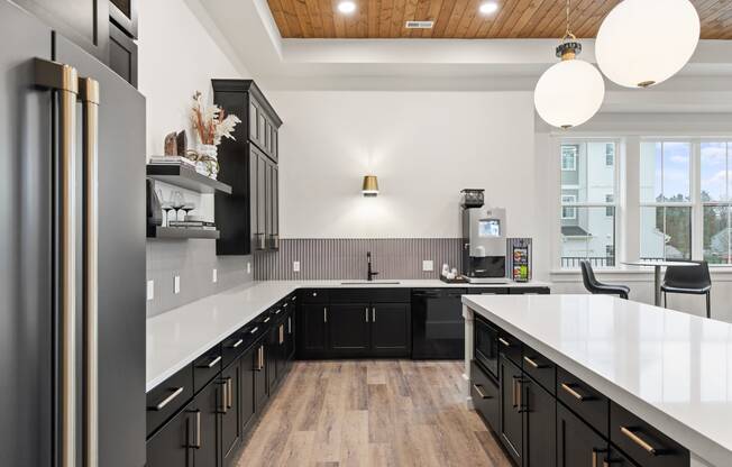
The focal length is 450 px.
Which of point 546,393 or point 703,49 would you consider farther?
point 703,49

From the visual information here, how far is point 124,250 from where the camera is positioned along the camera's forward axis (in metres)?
1.16

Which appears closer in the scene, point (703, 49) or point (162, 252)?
point (162, 252)

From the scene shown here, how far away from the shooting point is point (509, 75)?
5543 millimetres

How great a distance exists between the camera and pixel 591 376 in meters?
1.55

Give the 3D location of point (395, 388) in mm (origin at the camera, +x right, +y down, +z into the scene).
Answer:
(264, 1378, 4016)

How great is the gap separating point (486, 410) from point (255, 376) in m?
1.59

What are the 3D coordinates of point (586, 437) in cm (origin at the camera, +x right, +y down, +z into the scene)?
(81, 75, 167)

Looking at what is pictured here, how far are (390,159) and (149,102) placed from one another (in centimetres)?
323

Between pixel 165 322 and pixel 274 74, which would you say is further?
pixel 274 74

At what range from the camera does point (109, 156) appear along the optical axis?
109 centimetres

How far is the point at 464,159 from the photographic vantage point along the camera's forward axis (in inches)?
220

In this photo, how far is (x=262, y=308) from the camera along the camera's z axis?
127 inches

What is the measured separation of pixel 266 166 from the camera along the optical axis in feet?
15.8

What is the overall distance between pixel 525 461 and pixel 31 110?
2468 millimetres

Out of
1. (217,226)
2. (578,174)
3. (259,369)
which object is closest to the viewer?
(259,369)

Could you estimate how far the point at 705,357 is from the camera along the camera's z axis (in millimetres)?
1637

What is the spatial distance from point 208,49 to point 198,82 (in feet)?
1.47

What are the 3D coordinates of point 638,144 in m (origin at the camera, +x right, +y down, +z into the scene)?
(3.83, -1.26, 6.38)

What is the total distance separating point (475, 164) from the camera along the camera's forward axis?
5586 millimetres

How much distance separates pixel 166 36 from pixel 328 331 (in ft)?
10.4

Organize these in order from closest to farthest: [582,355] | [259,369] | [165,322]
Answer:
[582,355]
[165,322]
[259,369]

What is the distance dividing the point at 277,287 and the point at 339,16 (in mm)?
2821
